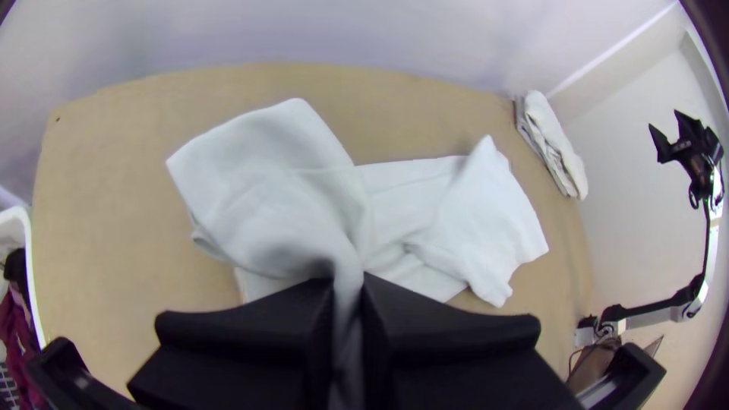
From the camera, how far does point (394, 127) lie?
35.2cm

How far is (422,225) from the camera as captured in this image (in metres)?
0.290

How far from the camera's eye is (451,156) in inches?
13.63

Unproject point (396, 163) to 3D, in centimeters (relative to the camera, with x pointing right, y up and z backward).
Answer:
(6.1, 5.6, -31.1)

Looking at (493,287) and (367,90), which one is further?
(367,90)

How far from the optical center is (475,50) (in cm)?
49.9

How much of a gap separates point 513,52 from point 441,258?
64.9cm

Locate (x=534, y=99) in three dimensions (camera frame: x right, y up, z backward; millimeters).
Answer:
(502, 293, -517)

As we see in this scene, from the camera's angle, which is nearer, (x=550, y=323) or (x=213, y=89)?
(x=213, y=89)

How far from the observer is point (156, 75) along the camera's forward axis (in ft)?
0.784

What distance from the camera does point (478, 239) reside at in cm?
31.8

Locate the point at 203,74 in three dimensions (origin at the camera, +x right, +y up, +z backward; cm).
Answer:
(-18.2, 17.2, -26.5)

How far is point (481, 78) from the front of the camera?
2.016 ft

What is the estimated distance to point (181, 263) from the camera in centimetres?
20.1

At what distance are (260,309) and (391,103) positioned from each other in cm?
37.0

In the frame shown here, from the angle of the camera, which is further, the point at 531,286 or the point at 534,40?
the point at 534,40

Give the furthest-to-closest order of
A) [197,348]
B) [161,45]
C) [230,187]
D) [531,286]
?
1. [531,286]
2. [161,45]
3. [230,187]
4. [197,348]

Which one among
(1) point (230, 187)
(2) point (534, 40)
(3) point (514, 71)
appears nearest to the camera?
(1) point (230, 187)

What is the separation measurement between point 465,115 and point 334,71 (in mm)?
266

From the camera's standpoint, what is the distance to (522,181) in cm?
46.3

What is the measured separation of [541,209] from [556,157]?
18.5 cm

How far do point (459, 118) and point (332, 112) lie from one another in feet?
0.837

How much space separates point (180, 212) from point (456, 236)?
0.311m
